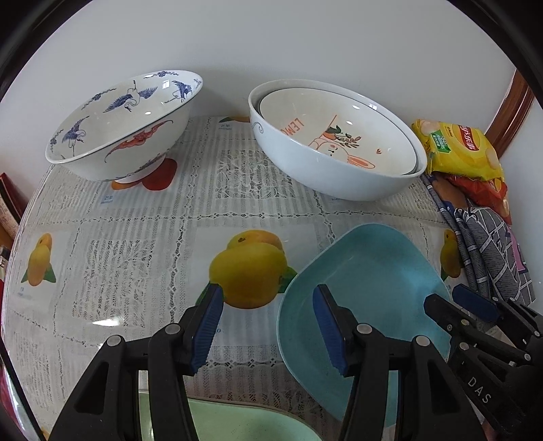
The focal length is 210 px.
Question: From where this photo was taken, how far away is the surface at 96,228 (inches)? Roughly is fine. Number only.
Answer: 6

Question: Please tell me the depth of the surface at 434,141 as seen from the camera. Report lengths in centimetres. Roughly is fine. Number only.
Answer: 21

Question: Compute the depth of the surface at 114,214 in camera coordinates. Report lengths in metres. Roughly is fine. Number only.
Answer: 0.16

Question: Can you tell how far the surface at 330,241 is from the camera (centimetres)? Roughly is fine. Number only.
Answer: 17

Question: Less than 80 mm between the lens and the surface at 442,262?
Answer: no

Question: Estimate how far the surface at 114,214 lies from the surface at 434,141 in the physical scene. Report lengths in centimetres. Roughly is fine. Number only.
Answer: 42

